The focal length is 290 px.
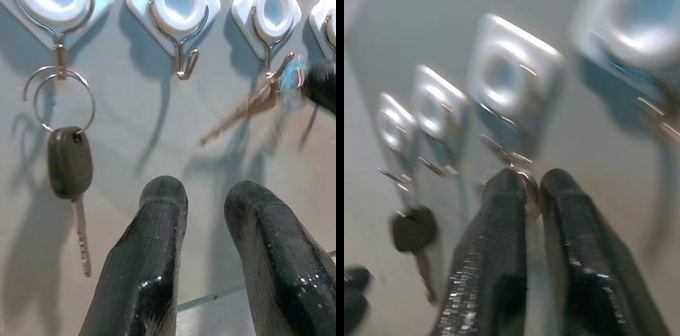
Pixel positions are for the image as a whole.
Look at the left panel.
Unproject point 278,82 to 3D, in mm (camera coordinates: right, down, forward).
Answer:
(71, -55, 172)

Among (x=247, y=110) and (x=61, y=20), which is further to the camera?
(x=247, y=110)

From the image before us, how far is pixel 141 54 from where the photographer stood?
150 mm

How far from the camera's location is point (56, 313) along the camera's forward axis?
0.171 m

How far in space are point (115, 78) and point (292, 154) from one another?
14.2 centimetres

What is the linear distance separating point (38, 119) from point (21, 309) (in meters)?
0.109

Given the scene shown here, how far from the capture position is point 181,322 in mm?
211

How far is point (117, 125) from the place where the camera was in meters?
0.155

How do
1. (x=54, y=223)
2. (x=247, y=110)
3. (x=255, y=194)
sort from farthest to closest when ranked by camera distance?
1. (x=247, y=110)
2. (x=54, y=223)
3. (x=255, y=194)

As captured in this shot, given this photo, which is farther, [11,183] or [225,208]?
[11,183]

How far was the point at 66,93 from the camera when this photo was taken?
140mm

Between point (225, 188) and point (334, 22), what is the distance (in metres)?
0.135

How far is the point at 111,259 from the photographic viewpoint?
0.213 ft

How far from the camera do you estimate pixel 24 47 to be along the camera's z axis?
0.130 metres

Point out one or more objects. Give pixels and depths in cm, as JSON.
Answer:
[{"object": "car key", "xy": [69, 161], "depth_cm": 12.1}]

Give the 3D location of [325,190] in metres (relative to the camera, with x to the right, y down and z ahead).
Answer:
(0.137, 0.020, 0.231)

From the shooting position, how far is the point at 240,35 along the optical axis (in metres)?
0.166

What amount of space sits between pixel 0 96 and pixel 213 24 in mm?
118
